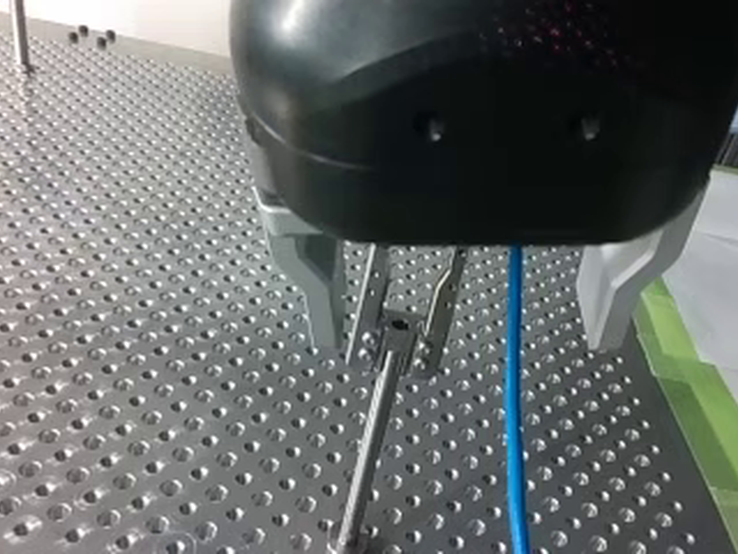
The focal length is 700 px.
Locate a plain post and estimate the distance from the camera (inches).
column 372, row 442, 10.4 inches
